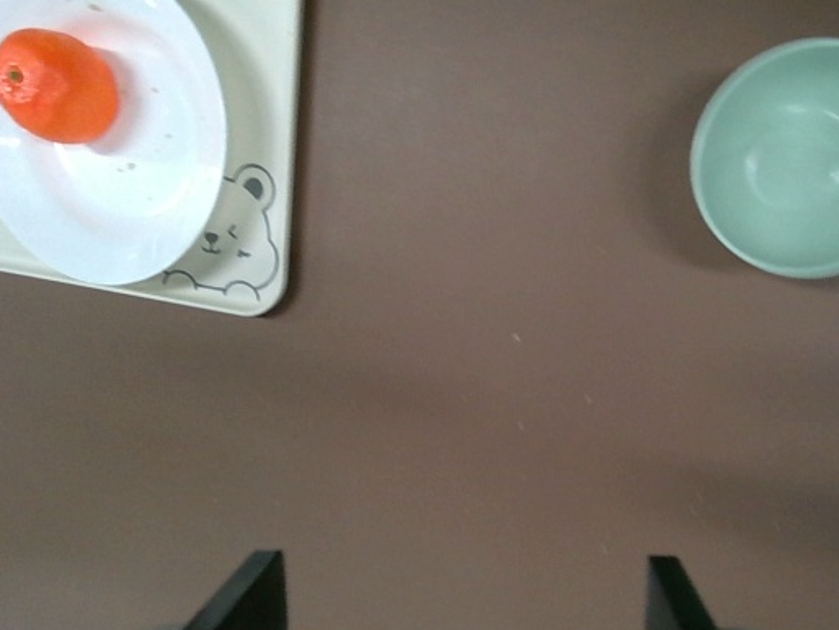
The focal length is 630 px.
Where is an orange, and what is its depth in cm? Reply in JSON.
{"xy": [54, 85], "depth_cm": 42.5}
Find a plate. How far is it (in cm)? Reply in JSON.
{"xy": [108, 209], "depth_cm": 49.8}
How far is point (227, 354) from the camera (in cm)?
49.8
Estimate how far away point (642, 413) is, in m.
0.43
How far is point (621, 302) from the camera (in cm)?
41.9
